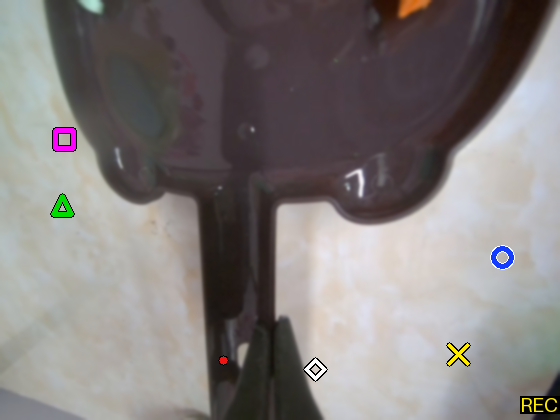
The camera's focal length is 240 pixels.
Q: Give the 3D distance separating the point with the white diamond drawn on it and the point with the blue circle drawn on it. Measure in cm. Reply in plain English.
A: Going straight from the point with the white diamond drawn on it to the point with the blue circle drawn on it covers 13.3 cm.
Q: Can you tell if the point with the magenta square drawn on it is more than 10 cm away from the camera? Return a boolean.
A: True
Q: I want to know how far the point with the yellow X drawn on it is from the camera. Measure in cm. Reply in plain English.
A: The depth of the point with the yellow X drawn on it is 14.6 cm.
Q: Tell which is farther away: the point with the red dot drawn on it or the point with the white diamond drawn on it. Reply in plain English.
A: In this photo, of the point with the red dot drawn on it and the point with the white diamond drawn on it, the more distant one is the point with the white diamond drawn on it.
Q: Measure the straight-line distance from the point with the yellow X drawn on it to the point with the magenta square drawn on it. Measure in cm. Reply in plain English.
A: The 3D distance between the point with the yellow X drawn on it and the point with the magenta square drawn on it comes to 27.5 cm.
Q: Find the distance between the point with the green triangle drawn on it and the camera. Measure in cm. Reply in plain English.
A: The point with the green triangle drawn on it has a depth from the camera of 17.1 cm.
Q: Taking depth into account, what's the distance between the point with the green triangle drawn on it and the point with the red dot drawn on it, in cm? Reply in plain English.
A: A string stretched from the point with the green triangle drawn on it to the point with the red dot drawn on it would measure 17.0 cm.
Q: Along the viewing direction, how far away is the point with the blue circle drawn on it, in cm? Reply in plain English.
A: The distance between the lens and the point with the blue circle drawn on it is 11.9 cm.
